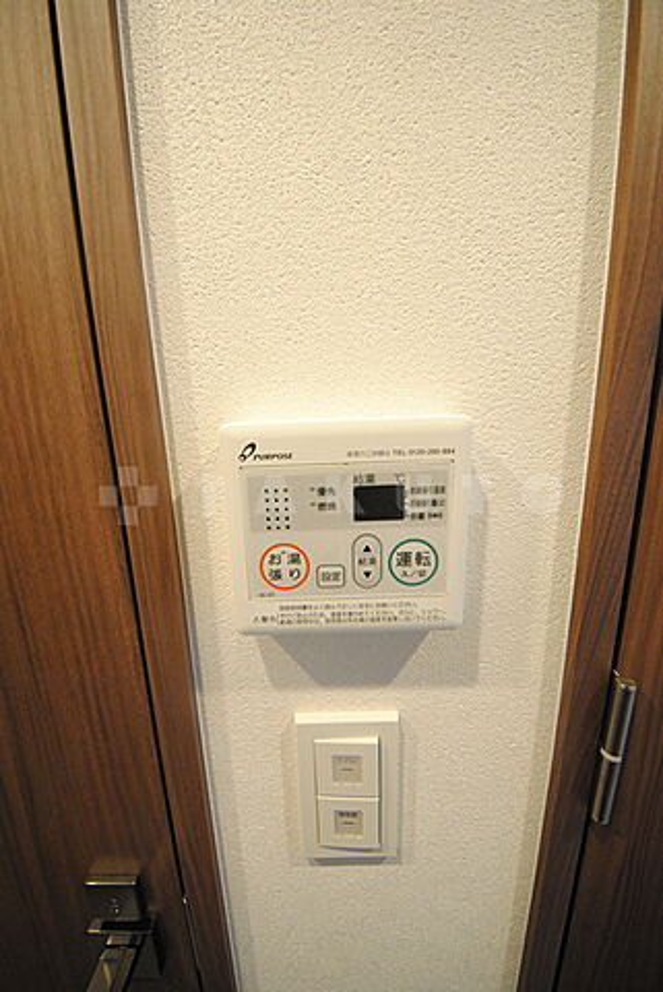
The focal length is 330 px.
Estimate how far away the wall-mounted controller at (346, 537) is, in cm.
19.0
